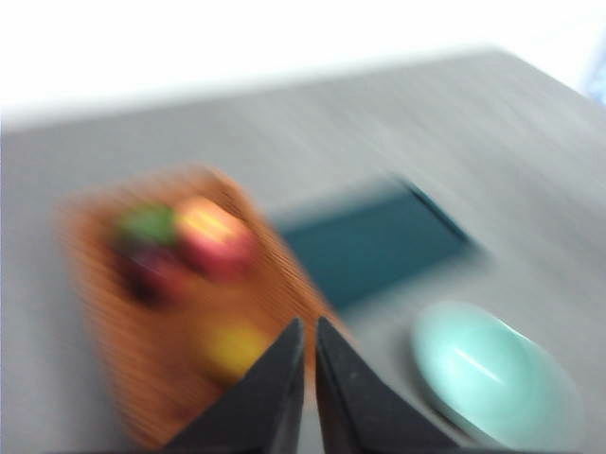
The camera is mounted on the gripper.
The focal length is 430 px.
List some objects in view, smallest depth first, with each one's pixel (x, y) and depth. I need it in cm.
yellow lemon: [224, 351]; 39.2 cm
brown tray: [158, 391]; 40.2 cm
light green bowl: [493, 382]; 45.5 cm
red apple: [214, 241]; 45.6 cm
green vegetable: [151, 223]; 47.6 cm
dark green rectangular tray: [352, 253]; 55.4 cm

